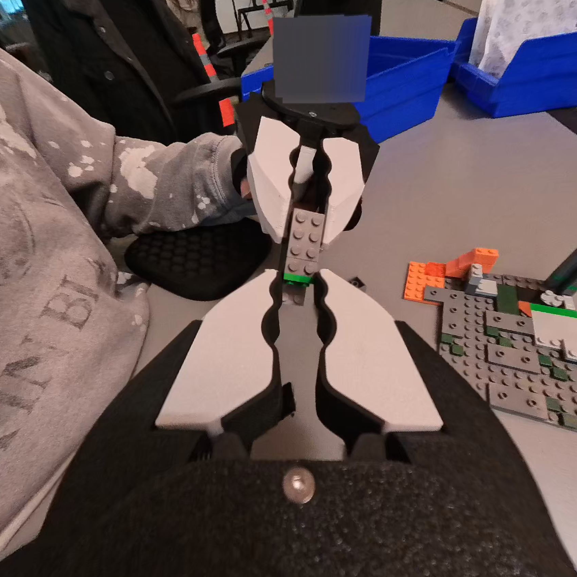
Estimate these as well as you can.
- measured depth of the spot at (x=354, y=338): 3 inches
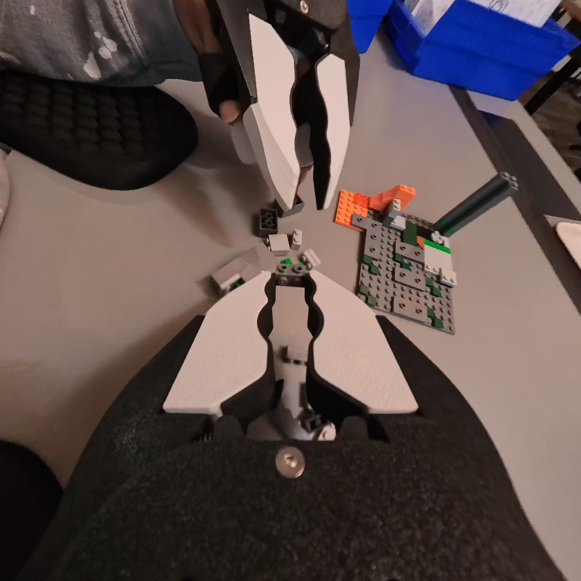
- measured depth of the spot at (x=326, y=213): 10 inches
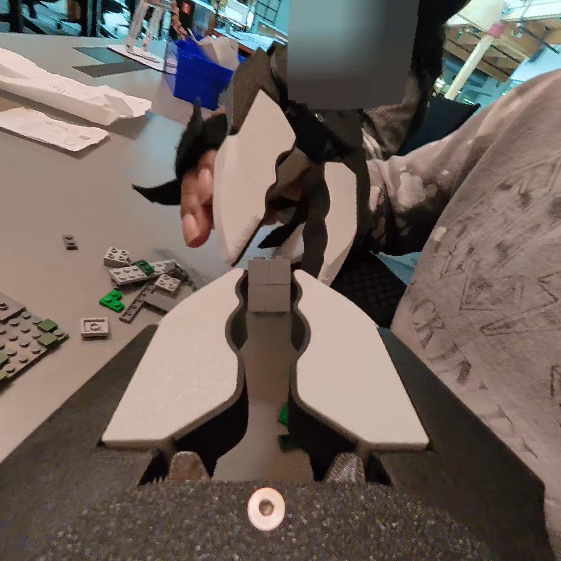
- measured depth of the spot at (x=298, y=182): 8 inches
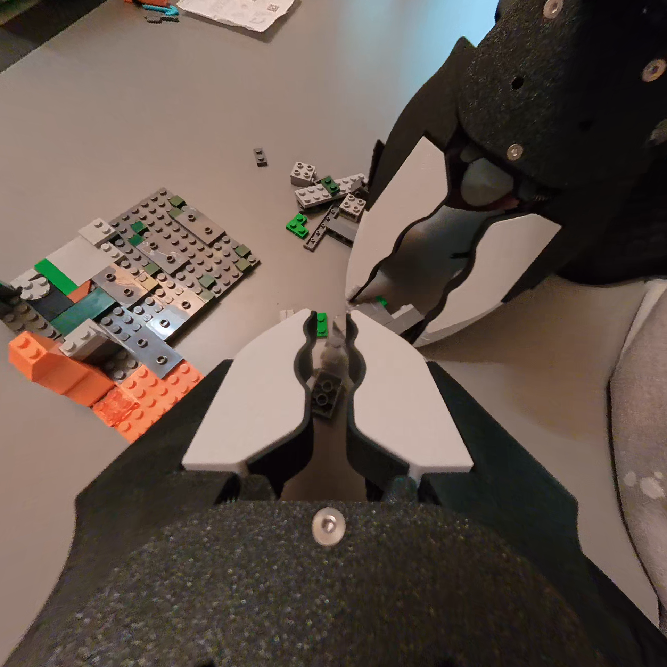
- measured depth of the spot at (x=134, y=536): 2 inches
